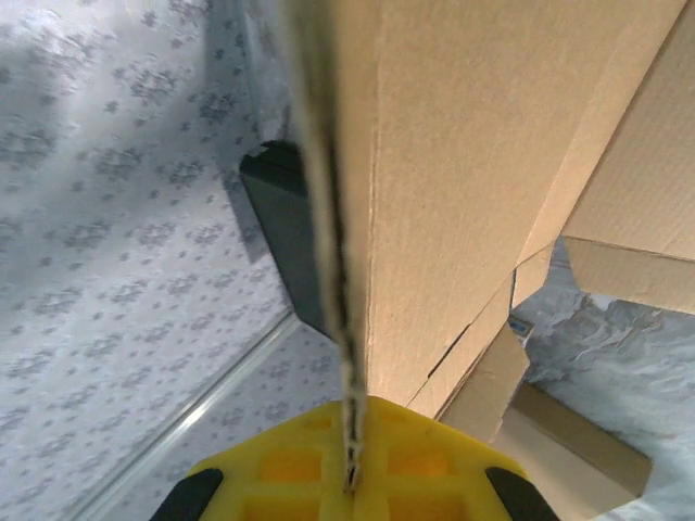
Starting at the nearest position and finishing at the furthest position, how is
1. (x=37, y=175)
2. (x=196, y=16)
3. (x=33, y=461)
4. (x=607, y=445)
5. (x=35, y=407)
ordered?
1. (x=37, y=175)
2. (x=196, y=16)
3. (x=607, y=445)
4. (x=35, y=407)
5. (x=33, y=461)

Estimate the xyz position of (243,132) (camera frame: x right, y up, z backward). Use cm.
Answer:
(-13.7, 16.7, -55.0)

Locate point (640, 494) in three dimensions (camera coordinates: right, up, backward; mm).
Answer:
(287, -230, -414)

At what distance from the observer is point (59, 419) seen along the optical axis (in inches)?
22.60

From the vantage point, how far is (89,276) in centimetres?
48.6

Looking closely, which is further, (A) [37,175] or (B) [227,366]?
(B) [227,366]

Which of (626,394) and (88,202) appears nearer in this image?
(626,394)

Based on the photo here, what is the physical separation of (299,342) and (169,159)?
1.800ft

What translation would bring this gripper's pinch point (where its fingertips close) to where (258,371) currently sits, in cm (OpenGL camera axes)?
(-19.1, -19.8, -79.9)

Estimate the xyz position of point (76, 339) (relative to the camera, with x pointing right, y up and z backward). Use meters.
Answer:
(-0.338, -0.097, -0.521)

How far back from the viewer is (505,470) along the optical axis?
0.203 feet

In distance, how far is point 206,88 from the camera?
468 millimetres

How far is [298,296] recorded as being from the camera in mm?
619

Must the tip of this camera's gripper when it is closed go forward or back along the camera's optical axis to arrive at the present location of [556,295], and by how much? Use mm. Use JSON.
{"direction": "forward", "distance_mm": 283}

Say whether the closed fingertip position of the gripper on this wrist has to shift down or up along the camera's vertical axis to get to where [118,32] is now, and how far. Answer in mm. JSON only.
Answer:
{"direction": "up", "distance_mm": 236}

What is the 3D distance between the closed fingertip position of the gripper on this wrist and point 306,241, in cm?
40.1

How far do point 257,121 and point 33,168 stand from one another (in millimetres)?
245

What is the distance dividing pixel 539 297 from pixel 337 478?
37.6 centimetres

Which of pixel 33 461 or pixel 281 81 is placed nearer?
pixel 281 81

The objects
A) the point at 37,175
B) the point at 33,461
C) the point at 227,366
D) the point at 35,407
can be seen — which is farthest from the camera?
the point at 227,366

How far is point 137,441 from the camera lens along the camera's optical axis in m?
0.761

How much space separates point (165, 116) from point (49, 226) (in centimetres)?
16.0

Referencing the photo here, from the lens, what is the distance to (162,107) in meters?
0.440

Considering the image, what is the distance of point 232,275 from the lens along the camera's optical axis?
2.333 feet

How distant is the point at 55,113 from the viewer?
1.194 ft

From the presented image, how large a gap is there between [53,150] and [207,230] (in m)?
0.238
